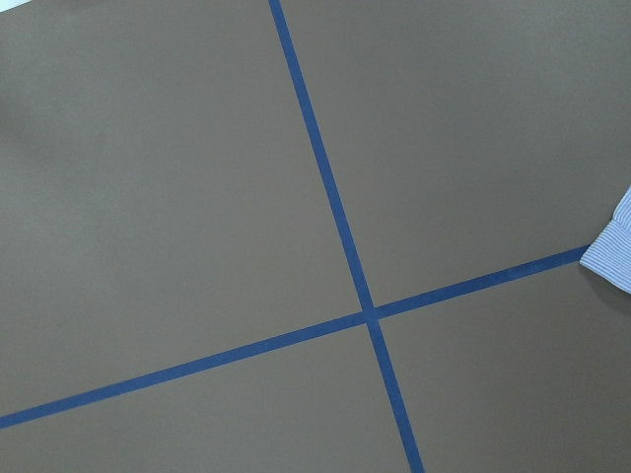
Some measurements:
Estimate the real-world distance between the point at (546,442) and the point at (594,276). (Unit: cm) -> 13.3cm
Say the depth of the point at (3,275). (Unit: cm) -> 42.0cm
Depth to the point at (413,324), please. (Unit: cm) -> 37.0cm
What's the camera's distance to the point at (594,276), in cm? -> 35.9cm
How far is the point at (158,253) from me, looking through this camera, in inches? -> 16.0in
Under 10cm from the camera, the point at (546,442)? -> No
